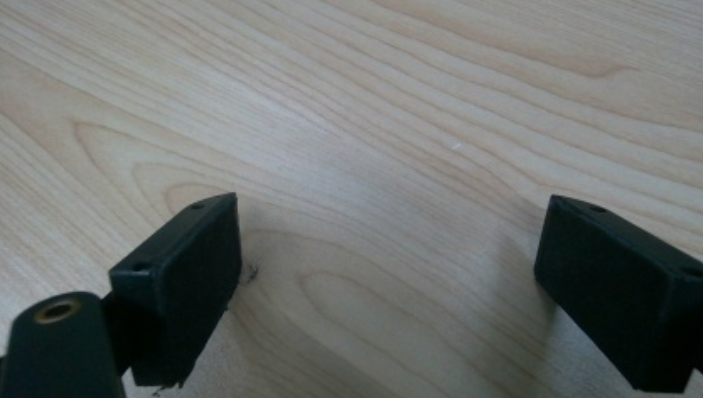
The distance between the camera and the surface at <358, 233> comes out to 106 mm.
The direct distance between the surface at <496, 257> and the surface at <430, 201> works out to 24 mm.
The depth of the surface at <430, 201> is 110 mm.
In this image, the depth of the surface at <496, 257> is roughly 102 mm.
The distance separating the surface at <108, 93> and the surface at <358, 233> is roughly 105 mm.
